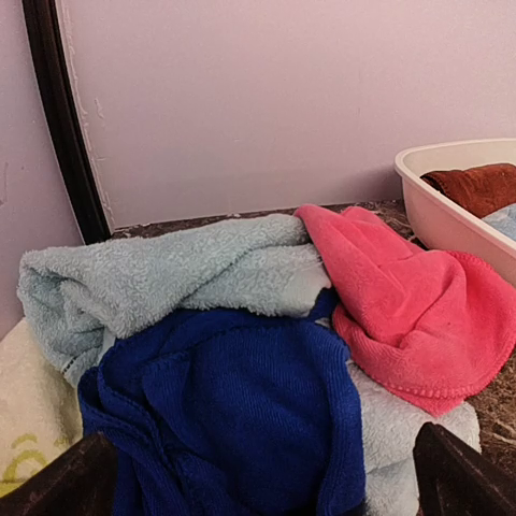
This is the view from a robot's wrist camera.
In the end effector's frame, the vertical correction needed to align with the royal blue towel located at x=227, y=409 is 0.036 m down.
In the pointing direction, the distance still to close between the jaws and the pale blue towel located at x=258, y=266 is 0.107 m.
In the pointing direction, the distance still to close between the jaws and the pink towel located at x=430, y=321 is 0.090 m.
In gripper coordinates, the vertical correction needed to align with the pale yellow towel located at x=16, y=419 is 0.080 m down.
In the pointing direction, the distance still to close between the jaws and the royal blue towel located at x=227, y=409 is 0.051 m.
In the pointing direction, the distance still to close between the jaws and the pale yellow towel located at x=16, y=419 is 0.063 m.
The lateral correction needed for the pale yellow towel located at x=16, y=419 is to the left.
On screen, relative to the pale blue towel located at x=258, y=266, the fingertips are lower.
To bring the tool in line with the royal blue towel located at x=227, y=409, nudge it left.
